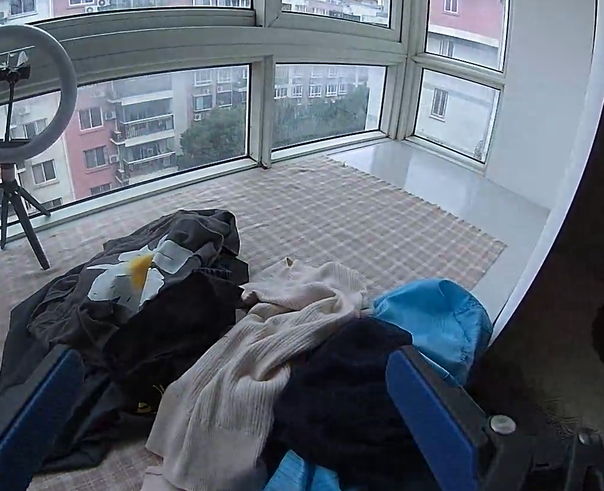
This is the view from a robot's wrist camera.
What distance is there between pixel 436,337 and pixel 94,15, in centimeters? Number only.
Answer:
87.9
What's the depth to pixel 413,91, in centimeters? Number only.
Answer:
133.5
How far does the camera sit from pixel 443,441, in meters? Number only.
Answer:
0.078
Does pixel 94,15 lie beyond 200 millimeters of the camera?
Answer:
Yep
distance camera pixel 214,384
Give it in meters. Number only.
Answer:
0.345
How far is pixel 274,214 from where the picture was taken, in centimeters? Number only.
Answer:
83.8
